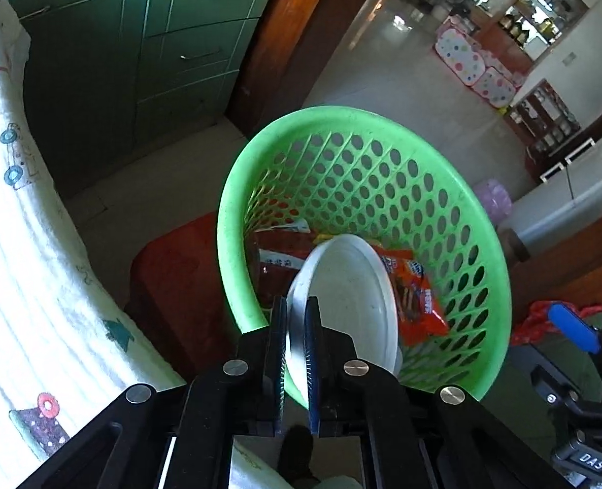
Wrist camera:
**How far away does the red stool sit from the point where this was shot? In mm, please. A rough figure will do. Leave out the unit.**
395

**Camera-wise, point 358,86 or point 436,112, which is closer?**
point 358,86

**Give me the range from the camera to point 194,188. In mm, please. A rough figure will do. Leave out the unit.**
1008

